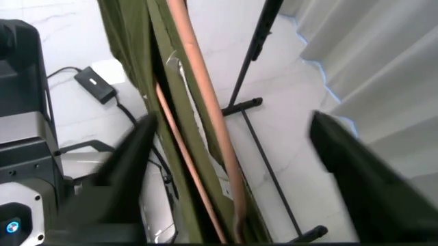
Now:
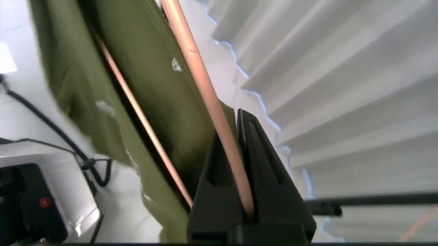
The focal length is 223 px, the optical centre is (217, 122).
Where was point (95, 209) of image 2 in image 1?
[171, 225]
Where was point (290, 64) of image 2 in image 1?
[399, 90]
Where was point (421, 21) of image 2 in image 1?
out of view
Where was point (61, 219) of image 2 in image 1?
[143, 227]
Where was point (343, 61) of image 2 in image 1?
out of view
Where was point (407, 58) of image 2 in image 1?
out of view
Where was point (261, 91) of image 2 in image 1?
[355, 118]
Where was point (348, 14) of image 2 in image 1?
out of view
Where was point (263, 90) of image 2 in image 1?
[357, 117]
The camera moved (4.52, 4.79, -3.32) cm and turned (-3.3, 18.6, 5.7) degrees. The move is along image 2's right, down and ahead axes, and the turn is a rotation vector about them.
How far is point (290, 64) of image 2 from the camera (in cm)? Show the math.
Same point in image 1: (399, 90)
Lens distortion: small
With the camera's turn undone = (399, 90) rotated by (3.3, -18.6, -5.7) degrees = (298, 72)
Parallax in x = 298 − 290 = 8 px, too small to triangulate
Depth ≈ 121.0 cm
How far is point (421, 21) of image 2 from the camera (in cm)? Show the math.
Same point in image 1: out of view, so can't triangulate
Depth ≈ 72.0 cm
